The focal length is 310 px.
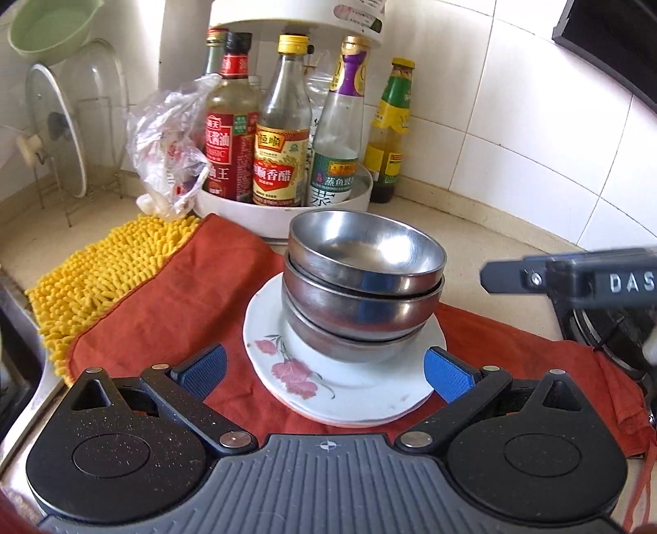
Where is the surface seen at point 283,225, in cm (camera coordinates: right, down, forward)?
(-5.6, -6.5, 37.6)

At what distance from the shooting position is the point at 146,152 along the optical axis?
0.967 ft

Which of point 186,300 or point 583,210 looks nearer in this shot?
point 186,300

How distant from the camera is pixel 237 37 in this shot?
25.8cm

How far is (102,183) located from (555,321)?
2.514 feet

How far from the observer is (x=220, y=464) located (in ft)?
0.166

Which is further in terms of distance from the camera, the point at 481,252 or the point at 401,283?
the point at 481,252

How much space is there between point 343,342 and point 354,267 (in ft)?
0.176

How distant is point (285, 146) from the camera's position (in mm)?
332

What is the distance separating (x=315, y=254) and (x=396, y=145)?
0.421 meters

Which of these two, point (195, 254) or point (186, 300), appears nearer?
point (186, 300)

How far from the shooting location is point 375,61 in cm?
49.0

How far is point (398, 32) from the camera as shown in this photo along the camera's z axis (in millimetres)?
440

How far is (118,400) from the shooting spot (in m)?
0.066

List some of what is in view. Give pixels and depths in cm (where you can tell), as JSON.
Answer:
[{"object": "lid rack", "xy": [69, 136]}, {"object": "stove burner", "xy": [607, 341]}, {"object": "red cloth", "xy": [177, 299], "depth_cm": 27.1}, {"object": "green-labelled bottle", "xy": [388, 136], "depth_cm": 49.5}, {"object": "yellow chenille mat", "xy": [102, 270], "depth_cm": 28.6}]

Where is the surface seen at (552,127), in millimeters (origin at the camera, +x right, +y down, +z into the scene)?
(434, -292, 421)

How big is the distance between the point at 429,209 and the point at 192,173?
0.444 meters

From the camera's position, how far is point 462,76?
1.468 ft
